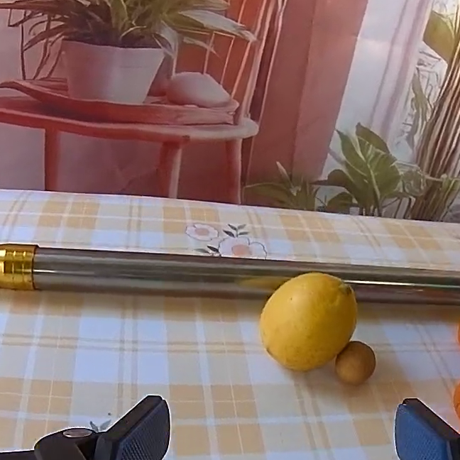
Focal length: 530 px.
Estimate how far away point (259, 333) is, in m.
0.324
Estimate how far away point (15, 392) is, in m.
0.271
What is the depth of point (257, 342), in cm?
34.5
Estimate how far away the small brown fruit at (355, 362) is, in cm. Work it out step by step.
Actual size: about 2.8 cm
Edge pixels: (341, 381), (370, 346)
Size in the image = sqrt((370 - 341)^2 + (381 - 346)^2) = 45 px
Depth = focal length * actual size / size in the image = 530 * 2.8 / 45 = 33.0 cm
